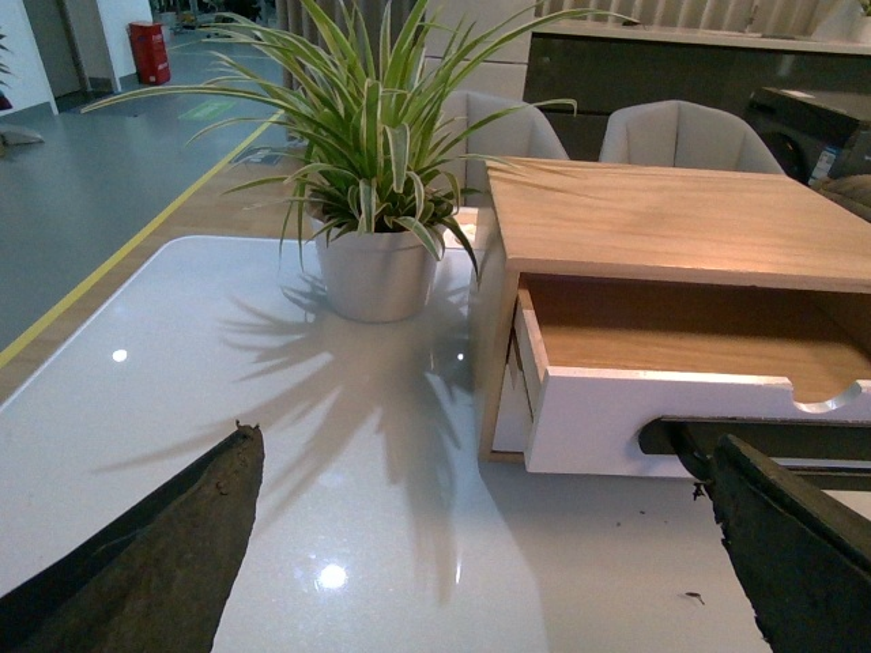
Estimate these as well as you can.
With the gripper as reference, the drawer near x=599, y=416 sits to the right.
Seen from the camera, the drawer near x=599, y=416 lies at a depth of 12.3 in.
